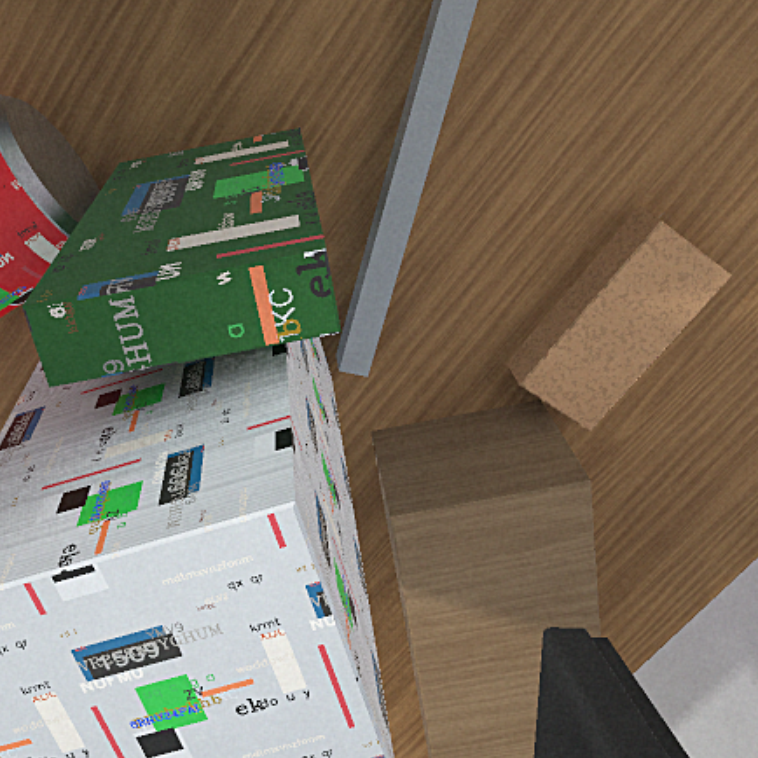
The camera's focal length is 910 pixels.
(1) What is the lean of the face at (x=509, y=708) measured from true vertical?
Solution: 90 deg
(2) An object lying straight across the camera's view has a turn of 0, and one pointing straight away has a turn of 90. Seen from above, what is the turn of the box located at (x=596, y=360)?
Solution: 53 deg
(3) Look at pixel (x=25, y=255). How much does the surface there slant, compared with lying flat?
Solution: 29 deg
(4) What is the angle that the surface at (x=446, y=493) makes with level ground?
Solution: 90 deg
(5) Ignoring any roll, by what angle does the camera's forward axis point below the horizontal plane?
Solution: 64 deg
